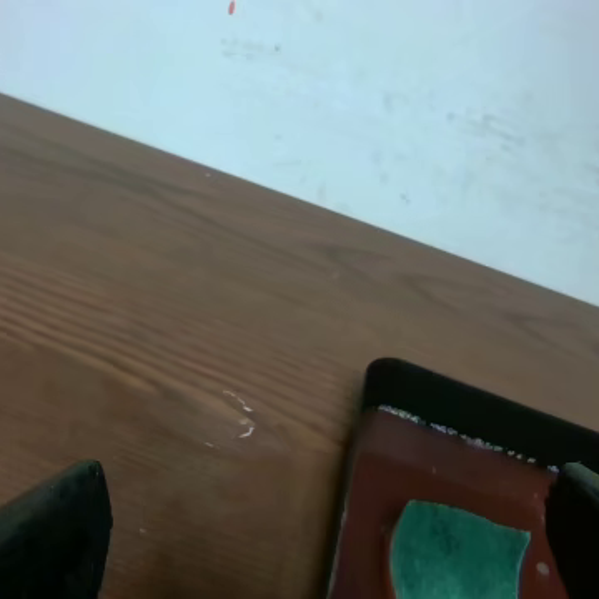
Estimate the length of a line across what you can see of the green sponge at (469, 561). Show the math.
Physical size ≈ 6.3 cm
Edge pixels: (392, 546), (518, 571)
Size in the image = sqrt((518 - 392)^2 + (571 - 546)^2) = 128 px
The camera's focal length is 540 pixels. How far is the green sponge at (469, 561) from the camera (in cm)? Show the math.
Depth = focal length * physical size / size in the image = 540 * 6.3 / 128 = 26.6 cm
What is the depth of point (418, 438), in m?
0.345
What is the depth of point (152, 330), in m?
0.359
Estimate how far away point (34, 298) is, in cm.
34.9
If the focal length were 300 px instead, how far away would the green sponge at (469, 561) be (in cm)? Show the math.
Depth = focal length * physical size / size in the image = 300 * 6.3 / 128 = 14.8 cm
